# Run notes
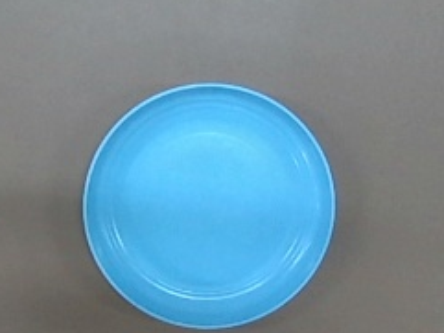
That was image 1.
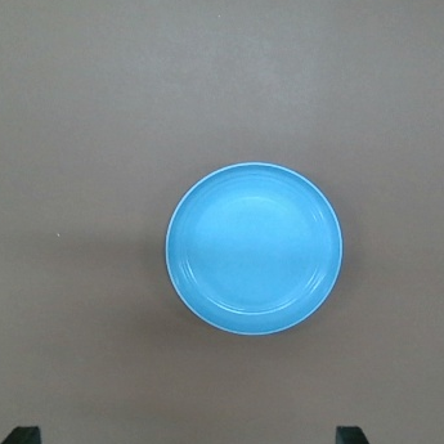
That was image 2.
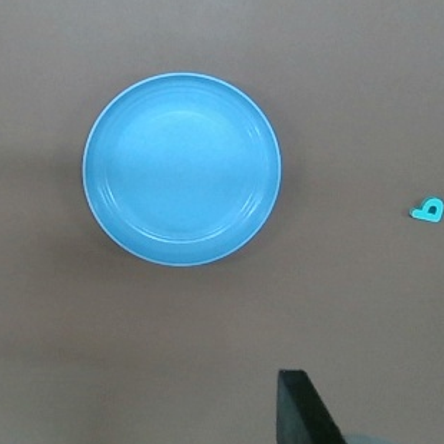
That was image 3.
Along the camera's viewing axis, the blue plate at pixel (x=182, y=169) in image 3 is 57 centimeters out.
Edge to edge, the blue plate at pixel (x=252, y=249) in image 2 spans 20 centimeters.
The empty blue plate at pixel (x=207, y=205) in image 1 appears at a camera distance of 58 centimeters.
